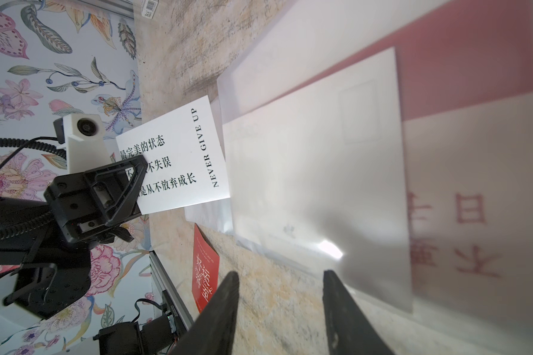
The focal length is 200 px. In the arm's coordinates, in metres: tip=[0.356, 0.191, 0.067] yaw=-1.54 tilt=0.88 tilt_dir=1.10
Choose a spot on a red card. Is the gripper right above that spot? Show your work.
Red card: pixel (206, 258)
Where the gripper would land: (316, 264)
Gap right in the picture ~ -0.229 m
Gap up in the picture ~ -0.092 m (as if seen from straight overhead; perspective puts the point's pixel above the landing spot)
Picture right, in the arm's axes = (cos(yaw), sin(yaw)) = (cos(-1.54), sin(-1.54)) = (0.031, -1.000)
Picture up, in the arm's axes = (-sin(yaw), cos(yaw)) = (1.000, 0.031)
Move = gap right * picture right + gap up * picture up = -0.229 * (0.031, -1.000) + (-0.092) * (1.000, 0.031) = (-0.099, 0.226) m
Goal = tip + move = (0.356, 0.191) + (-0.099, 0.226) = (0.257, 0.417) m
Length of the move = sqrt((-0.099)**2 + 0.226**2) = 0.247 m
Lined up (within 0.02 m)? 0.247 >= 0.02, so no
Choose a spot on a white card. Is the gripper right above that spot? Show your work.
White card: pixel (176, 141)
Where the gripper would land: (316, 264)
Gap right in the picture ~ -0.148 m
Gap up in the picture ~ 0.070 m
Picture right, in the arm's axes = (cos(yaw), sin(yaw)) = (cos(-1.54), sin(-1.54)) = (0.031, -1.000)
Picture up, in the arm's axes = (-sin(yaw), cos(yaw)) = (1.000, 0.031)
Move = gap right * picture right + gap up * picture up = -0.148 * (0.031, -1.000) + 0.070 * (1.000, 0.031) = (0.065, 0.150) m
Goal = tip + move = (0.356, 0.191) + (0.065, 0.150) = (0.421, 0.341) m
Length of the move = sqrt(0.065**2 + 0.150**2) = 0.163 m
Lined up (within 0.02 m)? 0.163 >= 0.02, so no
